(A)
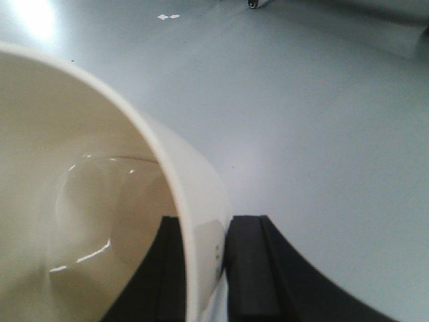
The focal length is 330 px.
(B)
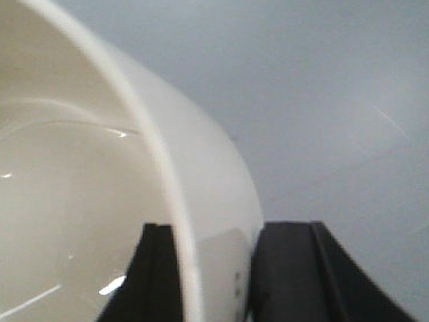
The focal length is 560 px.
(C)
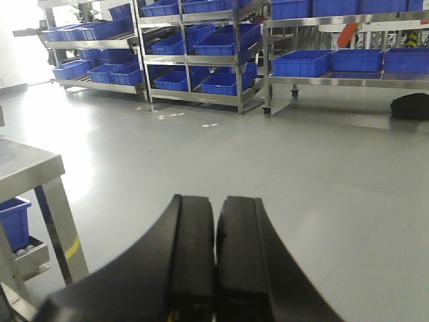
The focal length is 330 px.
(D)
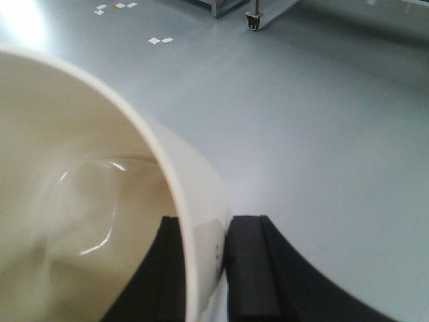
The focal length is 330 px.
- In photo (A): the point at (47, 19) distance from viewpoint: 2.21m
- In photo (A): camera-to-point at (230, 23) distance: 2.02m
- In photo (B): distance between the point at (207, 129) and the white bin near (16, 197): 0.07m
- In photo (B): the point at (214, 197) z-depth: 0.11m
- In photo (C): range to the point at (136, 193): 1.90m
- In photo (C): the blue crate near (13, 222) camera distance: 1.10m
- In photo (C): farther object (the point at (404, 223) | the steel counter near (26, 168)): the point at (404, 223)
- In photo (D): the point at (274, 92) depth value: 1.58m
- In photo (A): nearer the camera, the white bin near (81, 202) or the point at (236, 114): the white bin near (81, 202)
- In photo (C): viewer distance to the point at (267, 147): 2.37m
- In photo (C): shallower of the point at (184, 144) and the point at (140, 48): the point at (184, 144)
